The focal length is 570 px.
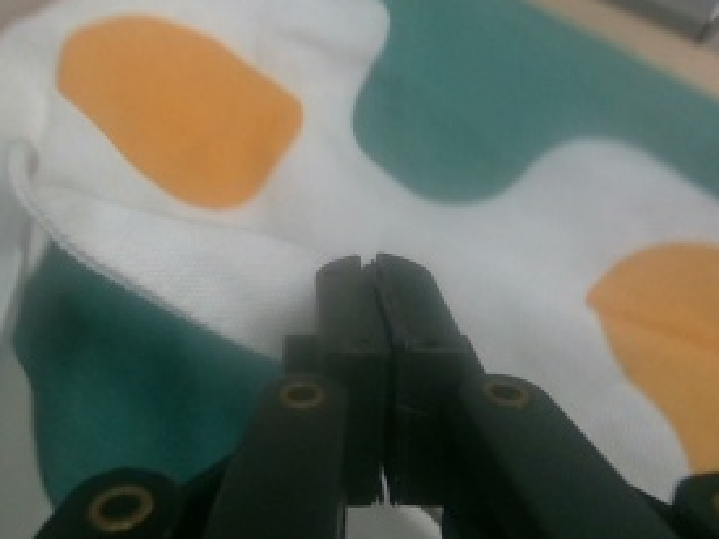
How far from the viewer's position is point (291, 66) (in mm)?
201

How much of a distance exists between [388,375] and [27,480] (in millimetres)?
79

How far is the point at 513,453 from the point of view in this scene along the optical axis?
0.061m

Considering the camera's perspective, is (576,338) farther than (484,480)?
Yes

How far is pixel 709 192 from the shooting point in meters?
0.156

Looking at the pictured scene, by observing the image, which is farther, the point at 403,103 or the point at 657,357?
the point at 403,103

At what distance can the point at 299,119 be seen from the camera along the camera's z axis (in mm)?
188

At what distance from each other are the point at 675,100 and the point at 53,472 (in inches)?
7.09

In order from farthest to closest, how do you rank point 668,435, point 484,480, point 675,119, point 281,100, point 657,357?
point 281,100 > point 675,119 > point 657,357 > point 668,435 > point 484,480

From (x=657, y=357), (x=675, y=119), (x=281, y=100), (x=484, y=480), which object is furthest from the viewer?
(x=281, y=100)

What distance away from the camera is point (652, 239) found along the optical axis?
0.155 meters

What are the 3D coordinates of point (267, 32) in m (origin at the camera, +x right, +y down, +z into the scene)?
(-0.035, -0.089, 0.212)

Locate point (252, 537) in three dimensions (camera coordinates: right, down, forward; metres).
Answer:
(-0.010, 0.024, 0.050)

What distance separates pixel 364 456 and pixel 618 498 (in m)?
0.035

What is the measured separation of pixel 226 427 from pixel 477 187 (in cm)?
10.0

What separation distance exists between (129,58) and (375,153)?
9.6 cm

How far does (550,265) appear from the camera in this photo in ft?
0.493

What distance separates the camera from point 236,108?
190 millimetres

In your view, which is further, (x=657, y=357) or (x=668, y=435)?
(x=657, y=357)

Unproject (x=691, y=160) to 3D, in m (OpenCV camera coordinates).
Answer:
(0.089, -0.029, 0.159)

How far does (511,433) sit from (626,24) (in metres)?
0.354

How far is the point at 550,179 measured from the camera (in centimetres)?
16.5

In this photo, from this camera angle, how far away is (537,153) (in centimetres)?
16.8
